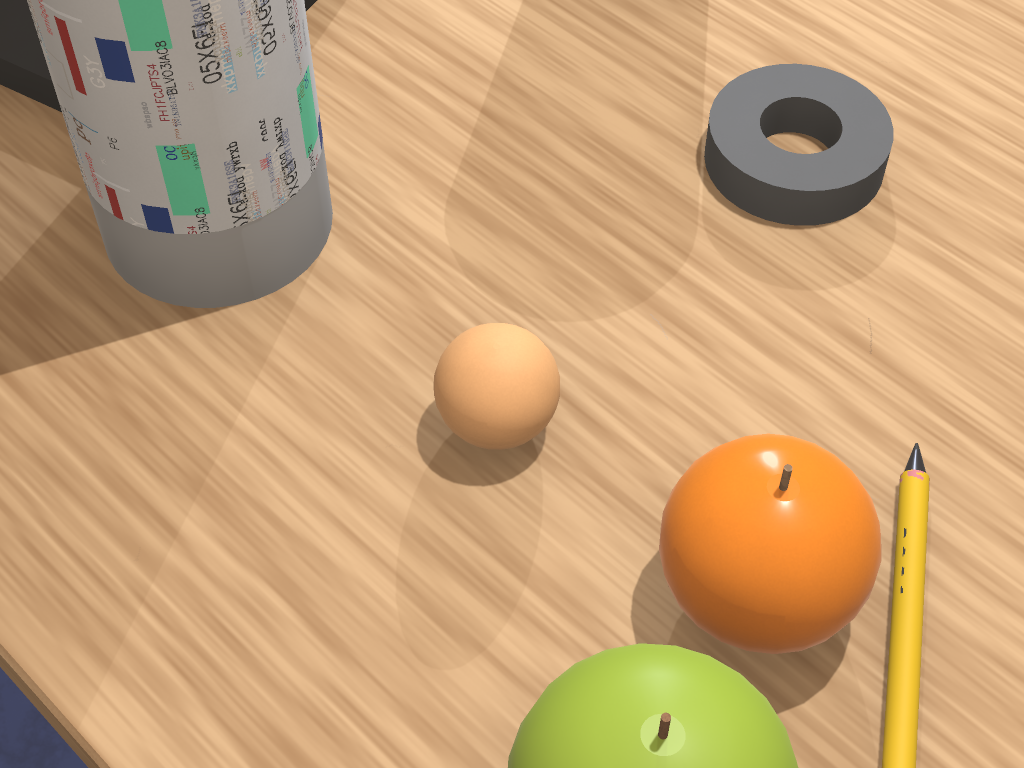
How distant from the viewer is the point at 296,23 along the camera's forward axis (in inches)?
19.76

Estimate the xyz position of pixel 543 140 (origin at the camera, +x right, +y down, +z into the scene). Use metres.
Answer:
(0.013, -0.098, 0.618)

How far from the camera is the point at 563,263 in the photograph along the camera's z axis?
0.578 meters

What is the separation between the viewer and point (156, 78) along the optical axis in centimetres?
47.7

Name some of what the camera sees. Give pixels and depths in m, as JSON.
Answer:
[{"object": "ball", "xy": [497, 386], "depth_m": 0.495}]

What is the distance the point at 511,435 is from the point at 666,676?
0.128m

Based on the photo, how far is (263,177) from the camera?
52.5 cm

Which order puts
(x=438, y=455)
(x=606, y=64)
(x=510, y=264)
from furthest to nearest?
(x=606, y=64)
(x=510, y=264)
(x=438, y=455)

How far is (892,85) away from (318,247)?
0.821 ft

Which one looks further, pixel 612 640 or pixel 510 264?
pixel 510 264

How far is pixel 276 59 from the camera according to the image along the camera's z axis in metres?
0.497

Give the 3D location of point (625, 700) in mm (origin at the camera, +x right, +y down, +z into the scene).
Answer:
(29, 81, 392)

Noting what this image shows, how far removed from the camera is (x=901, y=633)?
473 mm

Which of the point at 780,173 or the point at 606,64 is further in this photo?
the point at 606,64

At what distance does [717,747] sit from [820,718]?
0.093 meters

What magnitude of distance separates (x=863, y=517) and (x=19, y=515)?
0.900 ft

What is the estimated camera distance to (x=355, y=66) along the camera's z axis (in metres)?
0.645

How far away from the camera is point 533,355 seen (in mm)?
502
